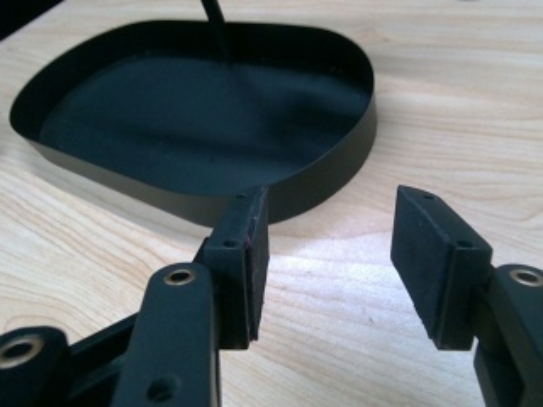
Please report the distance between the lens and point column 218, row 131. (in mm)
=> 256 mm
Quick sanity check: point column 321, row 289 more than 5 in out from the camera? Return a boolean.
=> true
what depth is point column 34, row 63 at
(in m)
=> 0.435 m
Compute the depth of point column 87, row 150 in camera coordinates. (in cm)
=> 28.8 cm
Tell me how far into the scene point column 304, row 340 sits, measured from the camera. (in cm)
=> 15.4 cm
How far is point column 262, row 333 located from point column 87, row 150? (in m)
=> 0.207 m
